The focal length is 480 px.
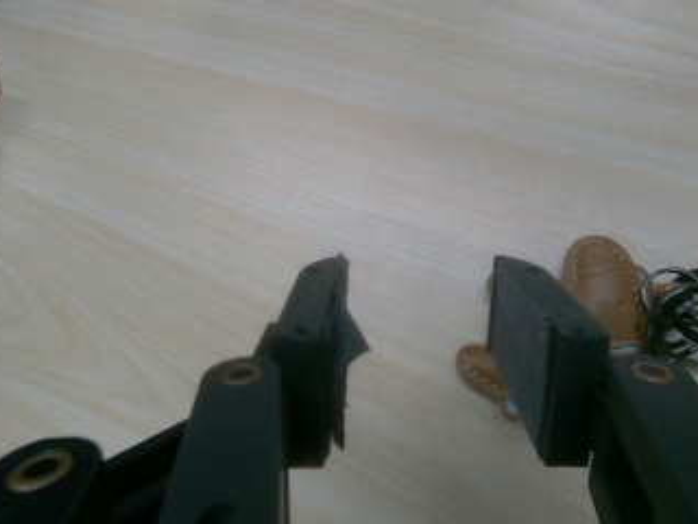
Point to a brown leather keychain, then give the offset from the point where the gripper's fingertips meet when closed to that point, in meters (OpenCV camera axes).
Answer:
[598, 280], offset (0.054, -0.001, 0.016)

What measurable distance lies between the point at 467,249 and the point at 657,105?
0.074 m

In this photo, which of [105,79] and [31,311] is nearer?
[31,311]

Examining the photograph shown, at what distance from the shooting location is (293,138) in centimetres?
19.1

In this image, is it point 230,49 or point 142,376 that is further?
point 230,49

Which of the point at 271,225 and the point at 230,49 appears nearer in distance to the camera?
the point at 271,225

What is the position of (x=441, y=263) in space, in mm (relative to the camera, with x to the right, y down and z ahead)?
(30, 0, 153)

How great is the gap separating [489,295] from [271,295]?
7.7 centimetres

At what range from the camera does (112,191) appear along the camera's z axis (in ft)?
0.722

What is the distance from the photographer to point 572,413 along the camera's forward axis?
0.234 feet

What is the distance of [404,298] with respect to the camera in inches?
6.08

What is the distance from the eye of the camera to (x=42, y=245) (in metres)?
0.226

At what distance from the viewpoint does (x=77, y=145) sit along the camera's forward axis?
239 millimetres

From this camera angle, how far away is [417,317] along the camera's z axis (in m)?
0.151

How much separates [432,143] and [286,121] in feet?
0.208

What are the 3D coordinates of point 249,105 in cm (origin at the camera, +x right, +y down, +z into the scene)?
(-4.2, -6.7, 20.5)

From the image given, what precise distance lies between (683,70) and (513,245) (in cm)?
7.7

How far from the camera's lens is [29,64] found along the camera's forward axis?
0.276 m
